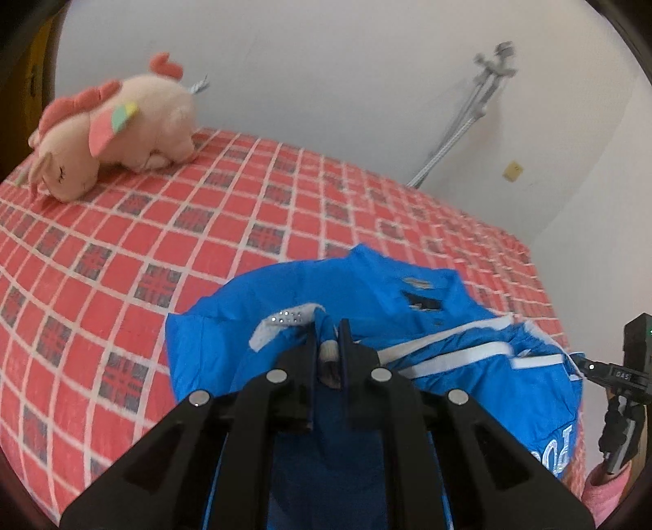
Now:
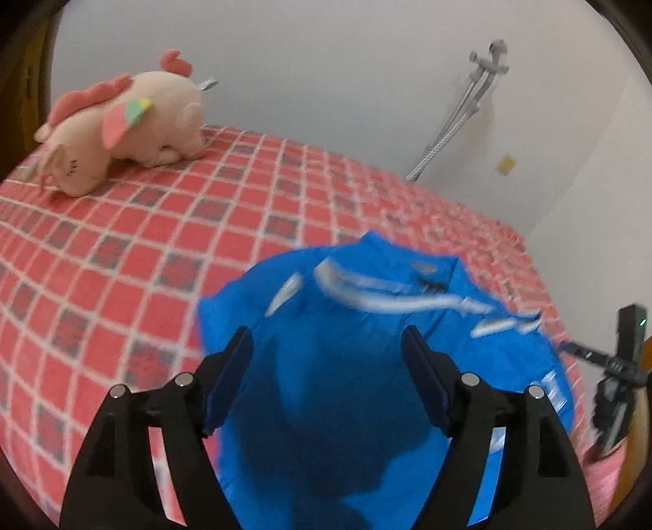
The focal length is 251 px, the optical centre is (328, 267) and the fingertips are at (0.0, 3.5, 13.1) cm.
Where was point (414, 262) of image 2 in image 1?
[407, 277]
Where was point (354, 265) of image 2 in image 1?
[339, 280]
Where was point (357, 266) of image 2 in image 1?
[343, 281]
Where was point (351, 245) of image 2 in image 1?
[338, 259]
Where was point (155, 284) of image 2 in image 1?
[133, 297]
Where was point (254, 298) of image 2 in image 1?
[222, 316]
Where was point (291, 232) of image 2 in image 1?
[276, 243]
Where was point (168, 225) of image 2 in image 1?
[150, 235]
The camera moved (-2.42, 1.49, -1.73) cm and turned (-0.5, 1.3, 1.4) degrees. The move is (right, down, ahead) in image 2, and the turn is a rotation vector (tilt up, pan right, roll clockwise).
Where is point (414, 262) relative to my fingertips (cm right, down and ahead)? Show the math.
Match in image 1: (407, 277)
Lens distortion: too large to triangulate
Depth ≈ 34.1 cm
Right of the camera ≈ 12.2 cm
Down from the camera ≈ -0.8 cm
Offset = (right, down, depth) - fingertips = (12.2, -0.8, 34.1) - (0.0, 3.5, 13.1) = (12.2, -4.3, 21.0) cm
Would closing now pinch that exact spot? no
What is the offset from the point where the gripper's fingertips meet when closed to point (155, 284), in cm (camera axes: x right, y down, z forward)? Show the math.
Match in image 1: (133, 297)
Lens distortion: too large to triangulate
Depth ≈ 19.6 cm
Right of the camera ≈ -16.3 cm
Down from the camera ≈ 1.6 cm
Offset = (right, down, depth) - fingertips = (-16.3, 1.6, 19.6) - (0.0, 3.5, 13.1) = (-16.3, -1.9, 6.5) cm
Would closing now pinch that exact spot? no
